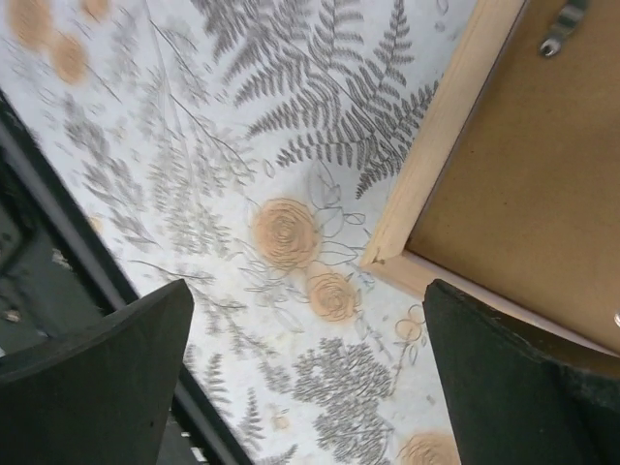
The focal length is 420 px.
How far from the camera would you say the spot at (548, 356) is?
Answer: Depth: 7.7 cm.
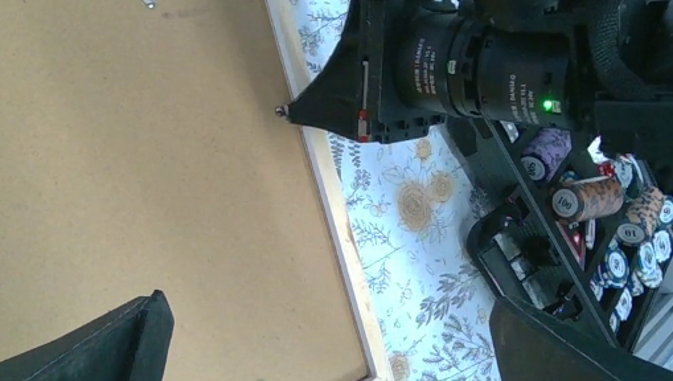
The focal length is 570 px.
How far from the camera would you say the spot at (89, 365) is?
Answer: Depth: 10.0 cm.
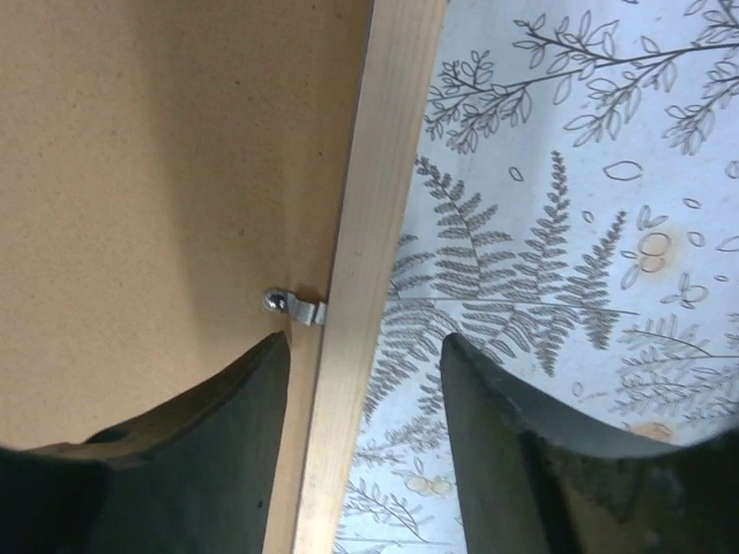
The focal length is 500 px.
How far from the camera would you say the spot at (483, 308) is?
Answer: Depth: 16.0 cm.
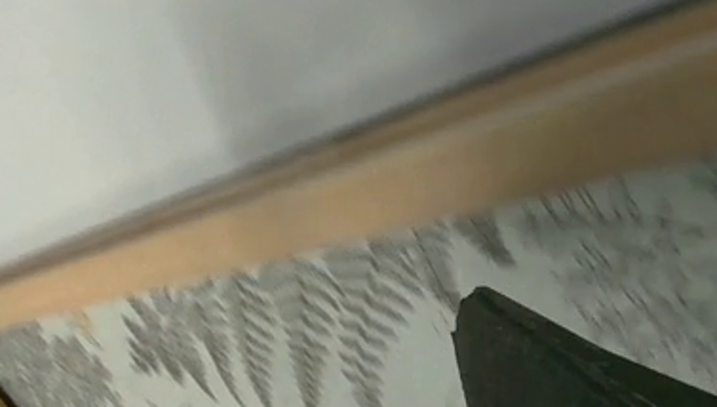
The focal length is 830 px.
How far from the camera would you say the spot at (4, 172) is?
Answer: Depth: 28.5 cm.
